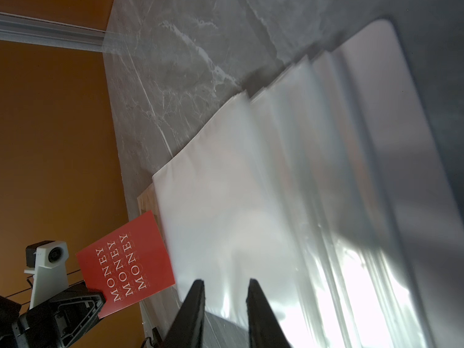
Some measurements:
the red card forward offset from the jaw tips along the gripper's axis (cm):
13.5
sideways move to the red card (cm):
13.6 left
